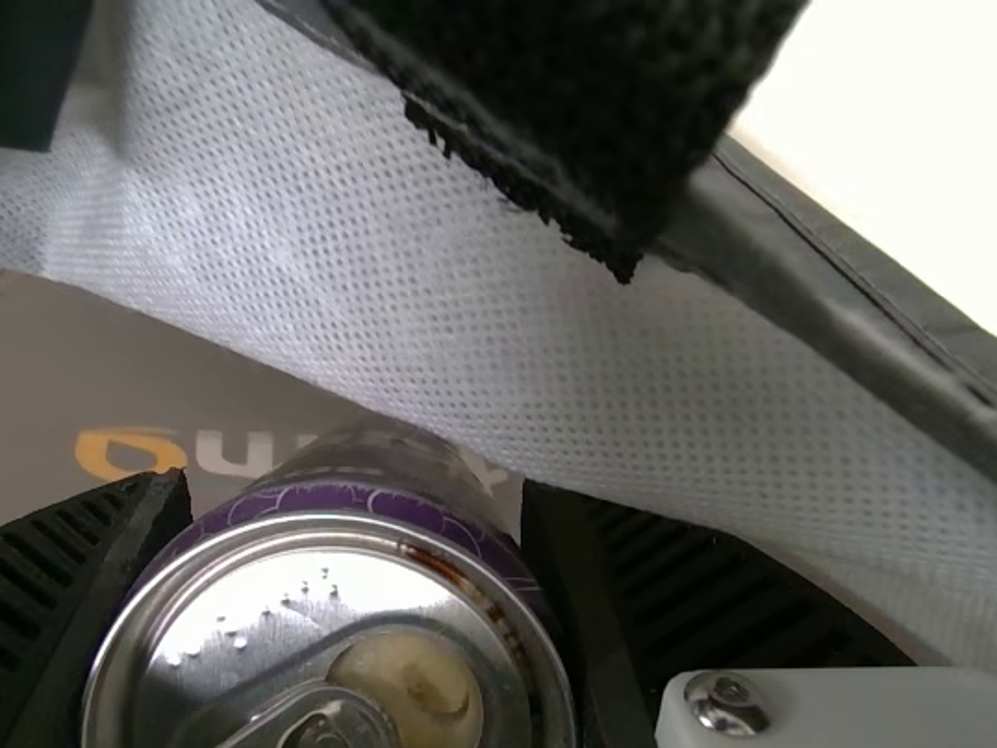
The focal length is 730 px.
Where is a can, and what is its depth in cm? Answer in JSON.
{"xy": [327, 702], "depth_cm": 7.4}
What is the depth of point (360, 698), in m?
0.074
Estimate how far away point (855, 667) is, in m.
0.072
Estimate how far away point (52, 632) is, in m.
0.080
